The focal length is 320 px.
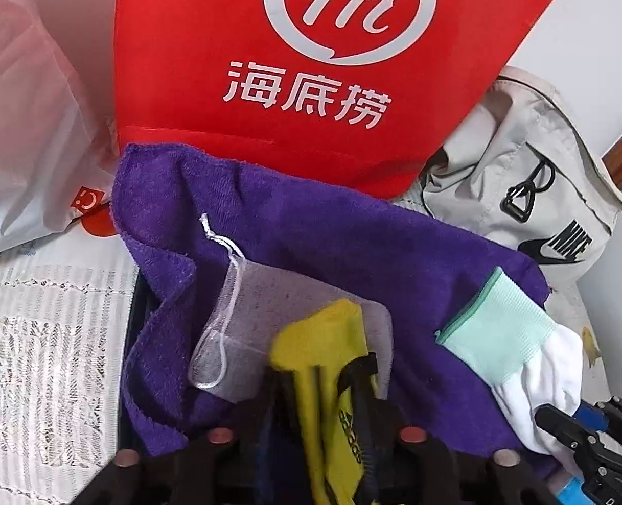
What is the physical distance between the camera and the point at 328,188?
0.203 meters

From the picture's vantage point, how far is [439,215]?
0.951 ft

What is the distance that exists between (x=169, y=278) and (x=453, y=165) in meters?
0.233

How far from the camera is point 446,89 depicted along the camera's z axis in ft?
0.554

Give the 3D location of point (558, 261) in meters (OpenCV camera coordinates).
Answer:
(0.285, -0.001, 0.280)

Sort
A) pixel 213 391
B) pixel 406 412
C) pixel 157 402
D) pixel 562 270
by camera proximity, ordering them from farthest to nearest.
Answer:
pixel 562 270 > pixel 406 412 > pixel 213 391 > pixel 157 402

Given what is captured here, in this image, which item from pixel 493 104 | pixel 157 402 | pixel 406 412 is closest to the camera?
pixel 157 402

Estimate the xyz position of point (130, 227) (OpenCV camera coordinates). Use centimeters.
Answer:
(-9.1, -1.5, 14.0)

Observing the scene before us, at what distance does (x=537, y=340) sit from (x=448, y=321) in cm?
7.5

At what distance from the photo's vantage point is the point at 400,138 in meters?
0.202

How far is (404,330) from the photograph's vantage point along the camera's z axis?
7.96 inches

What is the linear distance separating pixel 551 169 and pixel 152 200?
0.310 meters

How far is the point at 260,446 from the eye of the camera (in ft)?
0.221

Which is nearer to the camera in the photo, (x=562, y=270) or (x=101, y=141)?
(x=101, y=141)

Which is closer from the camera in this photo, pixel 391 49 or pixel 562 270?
pixel 391 49

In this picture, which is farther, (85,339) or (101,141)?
(101,141)

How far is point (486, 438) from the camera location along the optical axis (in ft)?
0.565

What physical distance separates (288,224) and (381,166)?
0.275ft

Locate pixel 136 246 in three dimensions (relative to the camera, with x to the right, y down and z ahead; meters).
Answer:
(-0.083, -0.005, 0.133)

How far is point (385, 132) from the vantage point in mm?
196

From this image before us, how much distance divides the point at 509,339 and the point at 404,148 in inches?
5.95

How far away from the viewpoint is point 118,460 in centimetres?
5.5

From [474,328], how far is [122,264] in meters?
0.232
